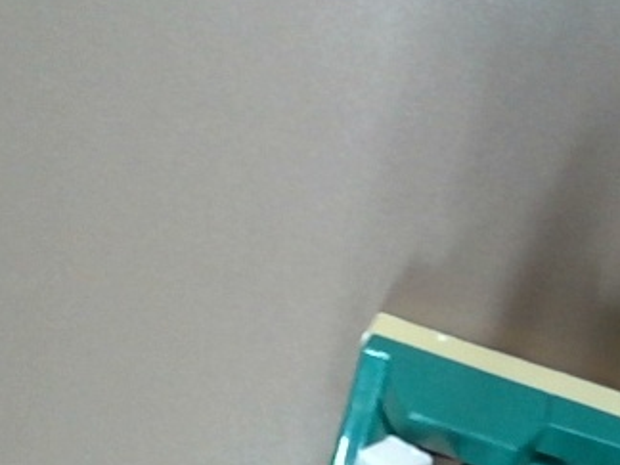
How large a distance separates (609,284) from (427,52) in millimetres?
78

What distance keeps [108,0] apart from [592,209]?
14.5cm

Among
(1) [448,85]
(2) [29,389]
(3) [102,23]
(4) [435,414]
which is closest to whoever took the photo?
(4) [435,414]

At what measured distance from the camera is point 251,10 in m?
0.206

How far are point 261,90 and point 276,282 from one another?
0.056 meters

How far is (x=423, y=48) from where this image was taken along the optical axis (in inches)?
7.61

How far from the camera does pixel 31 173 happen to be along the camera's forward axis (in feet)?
0.790

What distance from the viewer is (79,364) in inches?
10.04

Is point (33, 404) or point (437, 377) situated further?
point (33, 404)

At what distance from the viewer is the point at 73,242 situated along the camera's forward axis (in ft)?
0.795

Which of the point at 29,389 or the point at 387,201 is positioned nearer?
the point at 387,201

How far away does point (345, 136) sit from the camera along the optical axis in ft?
0.676

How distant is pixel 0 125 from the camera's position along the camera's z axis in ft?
0.786

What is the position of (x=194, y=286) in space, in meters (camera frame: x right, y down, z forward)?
(-0.035, 0.017, 0.233)

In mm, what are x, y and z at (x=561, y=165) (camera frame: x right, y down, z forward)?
(66, -18, 189)

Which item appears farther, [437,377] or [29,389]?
[29,389]

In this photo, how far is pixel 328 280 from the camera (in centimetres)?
21.8

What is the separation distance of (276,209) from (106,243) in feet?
0.192

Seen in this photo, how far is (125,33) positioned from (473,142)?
10.3cm

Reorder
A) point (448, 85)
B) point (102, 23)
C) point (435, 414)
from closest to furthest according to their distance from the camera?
point (435, 414)
point (448, 85)
point (102, 23)

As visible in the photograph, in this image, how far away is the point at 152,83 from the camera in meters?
0.220

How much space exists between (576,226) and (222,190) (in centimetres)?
10.1

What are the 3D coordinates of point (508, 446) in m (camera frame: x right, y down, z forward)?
(0.046, 0.050, 0.165)
